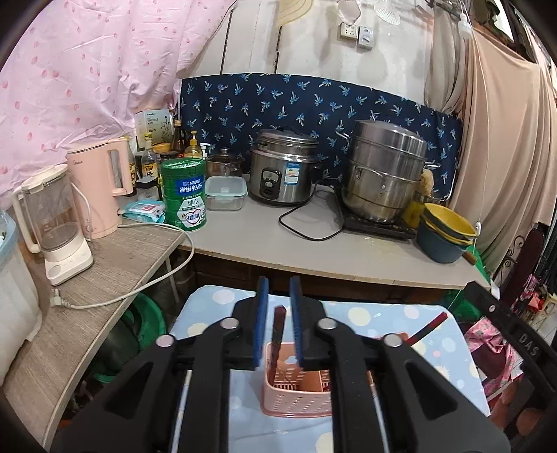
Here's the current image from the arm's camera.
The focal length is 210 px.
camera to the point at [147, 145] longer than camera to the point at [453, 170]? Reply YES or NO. NO
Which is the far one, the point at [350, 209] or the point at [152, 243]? the point at [350, 209]
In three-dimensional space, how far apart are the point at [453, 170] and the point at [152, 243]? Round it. 124 cm
